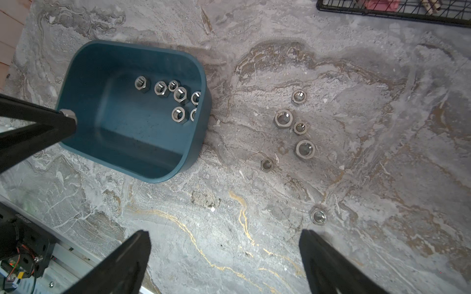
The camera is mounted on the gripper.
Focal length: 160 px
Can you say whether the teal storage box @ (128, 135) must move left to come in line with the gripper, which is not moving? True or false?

False

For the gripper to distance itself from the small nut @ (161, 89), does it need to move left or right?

Right

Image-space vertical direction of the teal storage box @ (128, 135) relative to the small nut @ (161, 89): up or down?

Down

